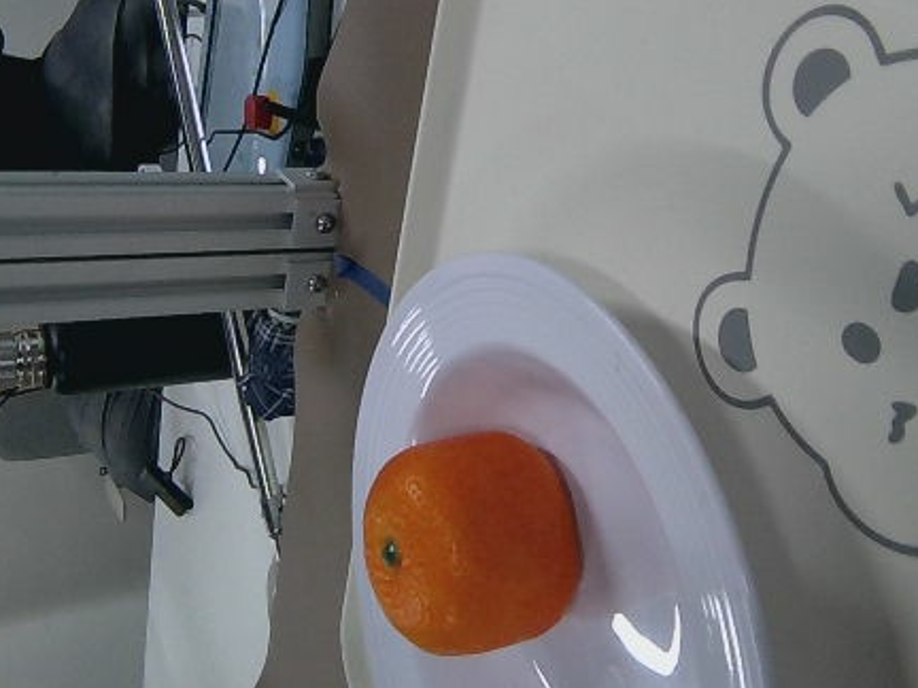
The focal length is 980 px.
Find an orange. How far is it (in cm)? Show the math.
Location: (470, 517)
Edges: (450, 437), (492, 648)
Apparent size = sqrt((492 - 450)^2 + (648 - 437)^2) = 215 px
Actual size: about 6.6 cm
Distance from the camera = focal length * actual size / apparent size = 980 * 6.6 / 215 = 30.1 cm
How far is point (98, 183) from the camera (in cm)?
43.0
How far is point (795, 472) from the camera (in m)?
0.24
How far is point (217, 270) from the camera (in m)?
0.46
